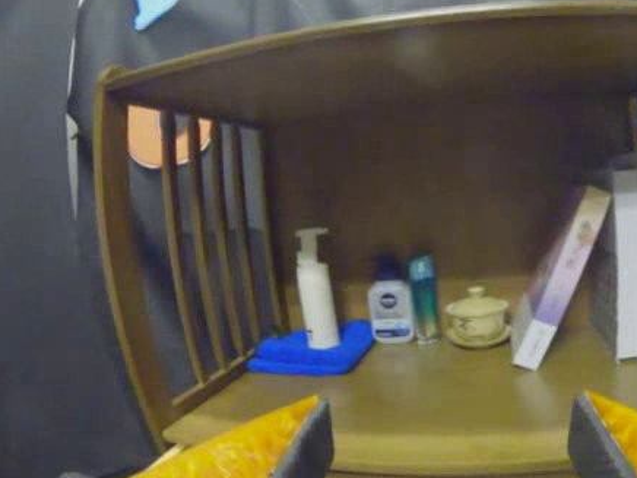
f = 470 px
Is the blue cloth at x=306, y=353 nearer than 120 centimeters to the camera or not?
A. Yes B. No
A
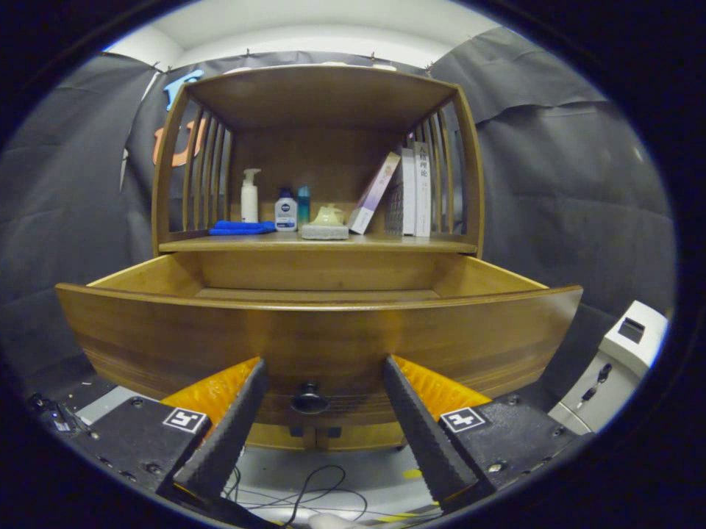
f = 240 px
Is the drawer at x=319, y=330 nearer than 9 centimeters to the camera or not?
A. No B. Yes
A
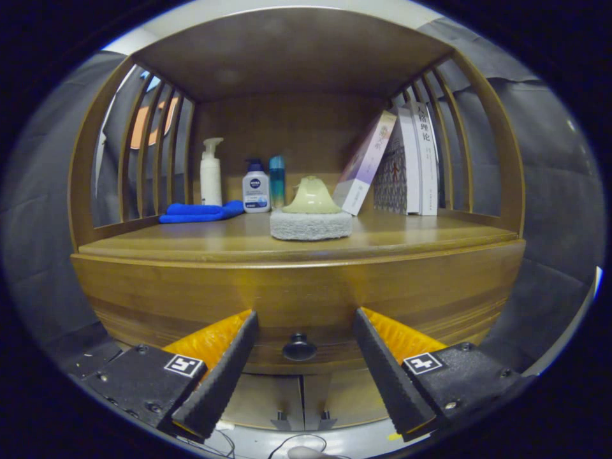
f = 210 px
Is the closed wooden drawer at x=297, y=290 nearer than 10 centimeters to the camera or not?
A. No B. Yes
A
